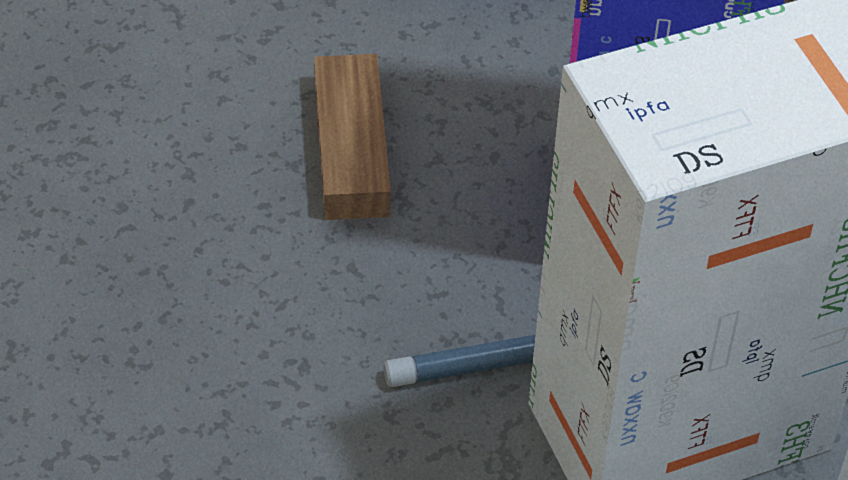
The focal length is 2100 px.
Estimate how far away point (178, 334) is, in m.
0.800
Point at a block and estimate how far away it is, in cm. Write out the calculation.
Position in the image: (352, 137)
Opposite edges: (319, 138), (384, 134)
Span in the image = sqrt((384 - 319)**2 + (138 - 134)**2) = 65 px
Physical span ~ 2.6 cm
Depth = focal length * physical span / span in the image = 2100 * 2.6 / 65 = 84.0 cm
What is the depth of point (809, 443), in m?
0.761
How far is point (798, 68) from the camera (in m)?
0.642
